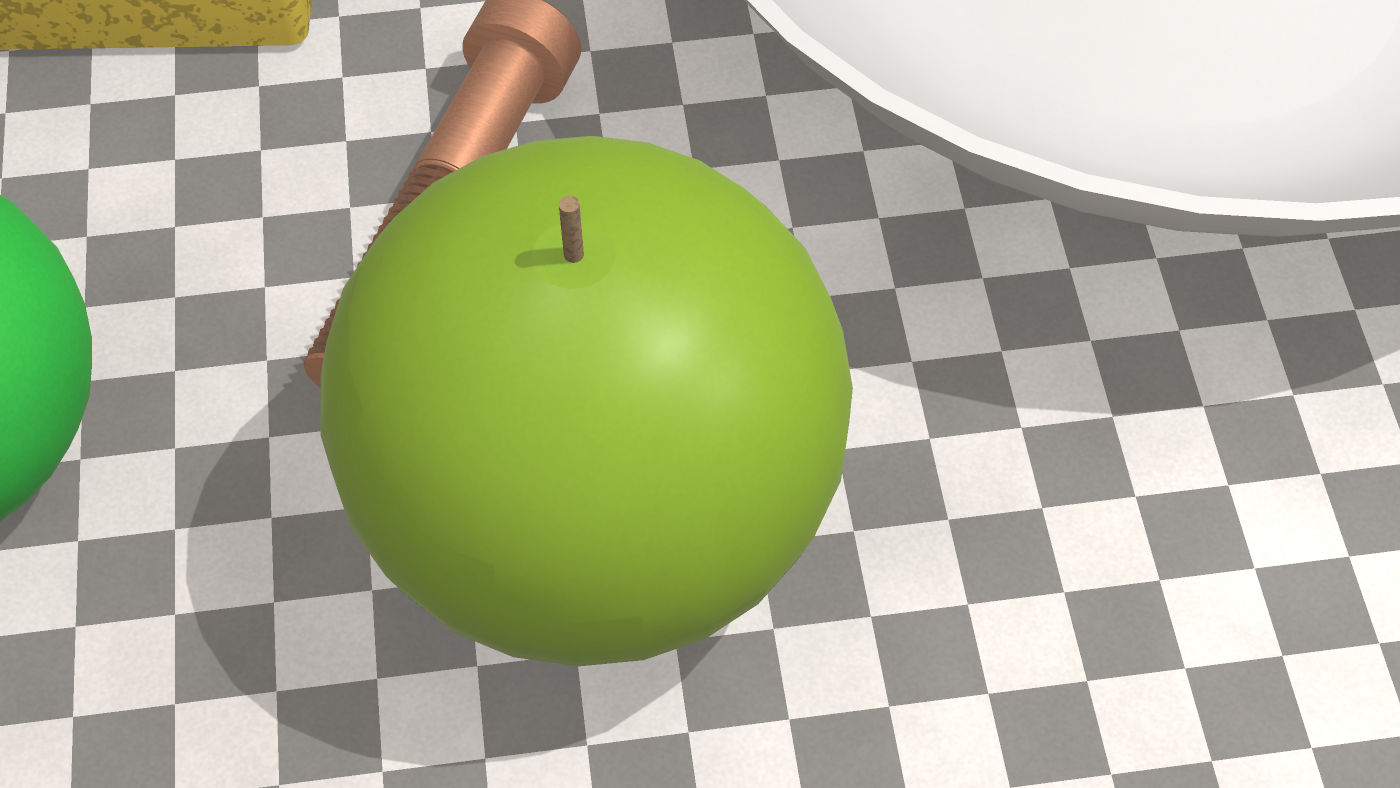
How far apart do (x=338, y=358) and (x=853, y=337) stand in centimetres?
9.5

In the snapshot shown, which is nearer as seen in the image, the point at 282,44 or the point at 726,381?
the point at 726,381

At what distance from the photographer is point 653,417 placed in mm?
254

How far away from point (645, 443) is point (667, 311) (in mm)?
17

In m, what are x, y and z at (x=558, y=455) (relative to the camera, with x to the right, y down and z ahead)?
(-0.017, 0.007, 0.253)

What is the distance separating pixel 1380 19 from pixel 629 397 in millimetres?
181

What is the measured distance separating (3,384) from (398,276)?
59mm

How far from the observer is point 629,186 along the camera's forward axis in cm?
26.8

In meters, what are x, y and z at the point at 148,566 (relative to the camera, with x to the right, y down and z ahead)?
(-0.082, 0.026, 0.312)

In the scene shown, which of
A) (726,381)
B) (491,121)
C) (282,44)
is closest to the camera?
(726,381)

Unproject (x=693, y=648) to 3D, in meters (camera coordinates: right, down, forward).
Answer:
(-0.001, 0.037, 0.304)

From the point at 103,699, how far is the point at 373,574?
42 mm

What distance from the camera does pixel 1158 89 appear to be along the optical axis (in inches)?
14.03

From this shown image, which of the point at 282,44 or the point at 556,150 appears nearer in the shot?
the point at 556,150

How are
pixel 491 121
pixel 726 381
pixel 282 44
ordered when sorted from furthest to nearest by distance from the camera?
1. pixel 282 44
2. pixel 491 121
3. pixel 726 381

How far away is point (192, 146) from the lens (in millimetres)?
356

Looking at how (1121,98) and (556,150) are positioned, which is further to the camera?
(1121,98)

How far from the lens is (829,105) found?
360mm

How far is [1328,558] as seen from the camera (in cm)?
31.2

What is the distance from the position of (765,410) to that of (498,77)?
0.107m

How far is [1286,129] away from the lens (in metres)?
0.351

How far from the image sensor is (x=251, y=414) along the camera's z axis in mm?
327

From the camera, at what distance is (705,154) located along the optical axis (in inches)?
13.95
